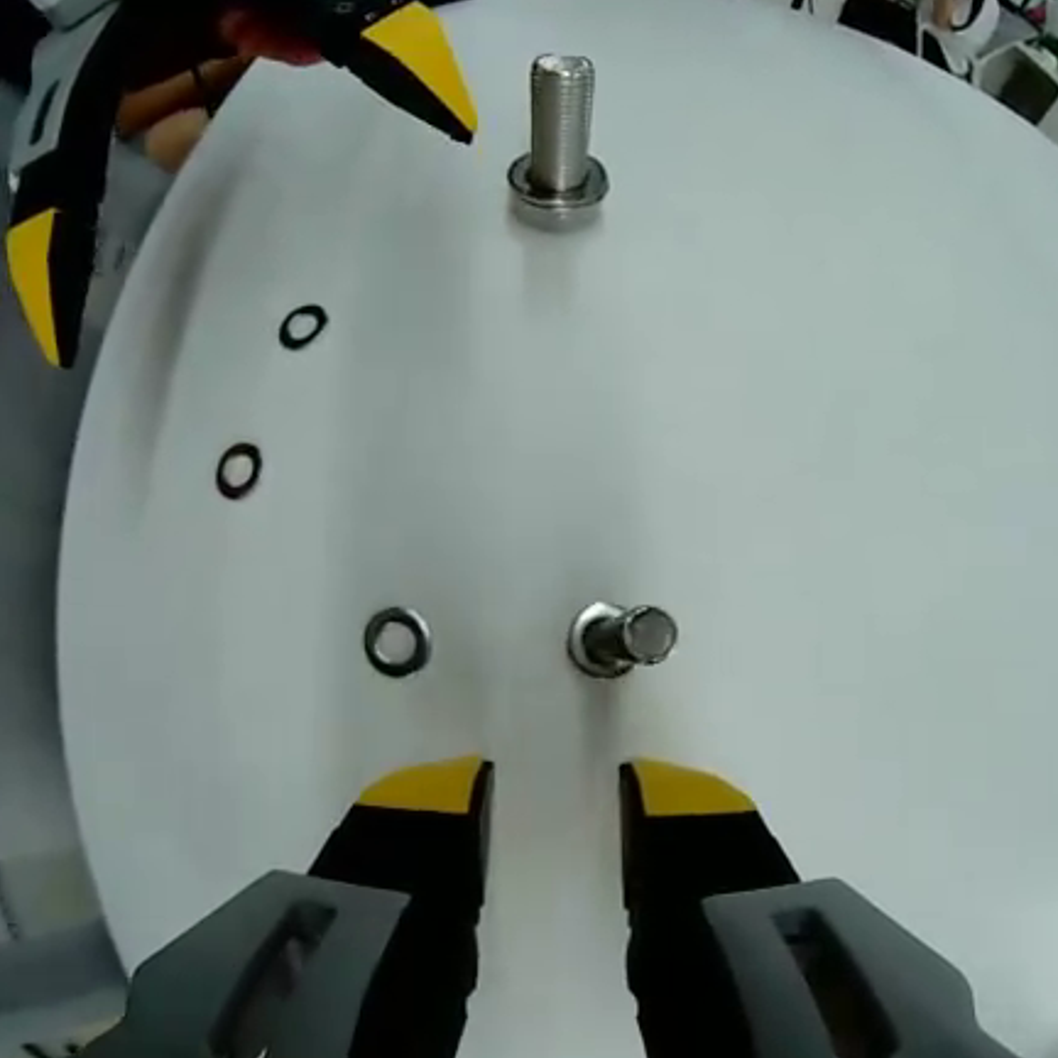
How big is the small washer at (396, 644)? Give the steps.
Actual span ~ 1.9 cm
Edges: (396, 608), (396, 677)
Span in pixels = 677 - 608 = 69 px
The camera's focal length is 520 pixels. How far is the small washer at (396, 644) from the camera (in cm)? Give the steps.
Distance from the camera = focal length * actual span / span in pixels = 520 * 1.9 / 69 = 14.3 cm
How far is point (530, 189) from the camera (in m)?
0.15
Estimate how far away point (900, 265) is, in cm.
16.8
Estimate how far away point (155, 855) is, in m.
0.12
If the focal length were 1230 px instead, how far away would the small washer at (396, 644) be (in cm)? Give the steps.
Distance from the camera = focal length * actual span / span in pixels = 1230 * 1.9 / 69 = 33.9 cm
